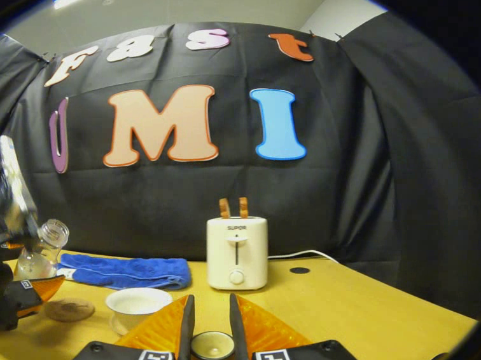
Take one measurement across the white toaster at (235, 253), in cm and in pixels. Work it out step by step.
Real span: about 12.7 cm
Opposite edges: (207, 253), (267, 253)
Span in the image = 267 - 207 = 60 px
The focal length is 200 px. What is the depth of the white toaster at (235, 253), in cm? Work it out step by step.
Depth = focal length * real span / span in the image = 200 * 12.7 / 60 = 42.3 cm
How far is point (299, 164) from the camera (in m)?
0.612
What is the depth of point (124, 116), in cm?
59.4
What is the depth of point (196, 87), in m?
0.606
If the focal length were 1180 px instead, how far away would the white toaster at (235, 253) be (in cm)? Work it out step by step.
Depth = focal length * real span / span in the image = 1180 * 12.7 / 60 = 249.8 cm
